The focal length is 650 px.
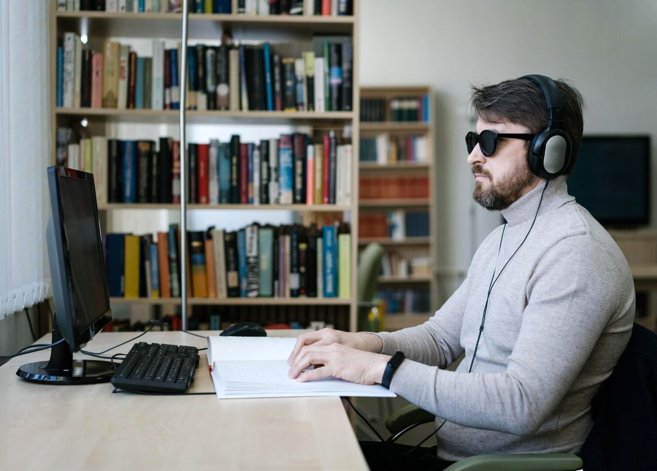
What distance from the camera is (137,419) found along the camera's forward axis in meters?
1.00

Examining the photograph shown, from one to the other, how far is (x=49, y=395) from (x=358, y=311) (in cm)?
219

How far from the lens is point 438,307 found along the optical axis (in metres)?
6.05

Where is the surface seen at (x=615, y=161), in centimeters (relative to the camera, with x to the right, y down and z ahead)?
(267, -68, 599)

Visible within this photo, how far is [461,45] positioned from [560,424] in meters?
5.42

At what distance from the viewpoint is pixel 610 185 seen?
236 inches

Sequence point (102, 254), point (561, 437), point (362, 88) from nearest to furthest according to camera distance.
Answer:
point (561, 437)
point (102, 254)
point (362, 88)

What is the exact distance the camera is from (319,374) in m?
1.15

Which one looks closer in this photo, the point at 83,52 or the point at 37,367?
the point at 37,367

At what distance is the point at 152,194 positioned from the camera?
260 centimetres

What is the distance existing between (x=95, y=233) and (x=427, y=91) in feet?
16.0

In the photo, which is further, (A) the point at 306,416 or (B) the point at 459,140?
(B) the point at 459,140

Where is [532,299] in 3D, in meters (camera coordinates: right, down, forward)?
(0.36, 0.11, 1.14)

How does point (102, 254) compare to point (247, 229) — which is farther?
point (247, 229)

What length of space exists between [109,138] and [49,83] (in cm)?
30

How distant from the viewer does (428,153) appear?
580cm

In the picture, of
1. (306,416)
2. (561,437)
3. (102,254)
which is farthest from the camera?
(102,254)

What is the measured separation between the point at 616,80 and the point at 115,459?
21.2ft

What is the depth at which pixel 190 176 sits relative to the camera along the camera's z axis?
261 cm

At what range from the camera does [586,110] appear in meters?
1.45

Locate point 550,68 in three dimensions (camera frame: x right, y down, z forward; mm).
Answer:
(2124, -1598, 6168)

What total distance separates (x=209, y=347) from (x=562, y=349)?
28.6 inches

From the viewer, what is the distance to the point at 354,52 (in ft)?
8.41
